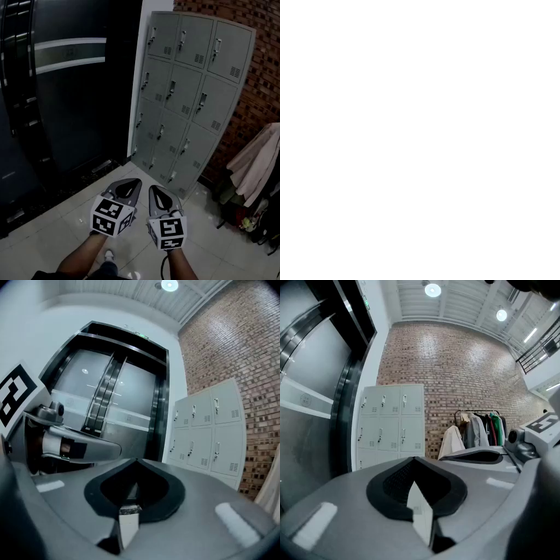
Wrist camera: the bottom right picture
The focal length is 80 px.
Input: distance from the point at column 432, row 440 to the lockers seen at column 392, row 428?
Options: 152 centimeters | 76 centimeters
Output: 76 centimeters
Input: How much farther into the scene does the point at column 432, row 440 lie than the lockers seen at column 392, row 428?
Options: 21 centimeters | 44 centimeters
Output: 44 centimeters
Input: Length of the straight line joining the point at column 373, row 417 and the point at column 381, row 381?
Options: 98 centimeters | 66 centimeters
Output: 98 centimeters
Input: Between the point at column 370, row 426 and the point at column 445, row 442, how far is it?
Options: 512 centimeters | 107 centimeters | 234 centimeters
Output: 107 centimeters
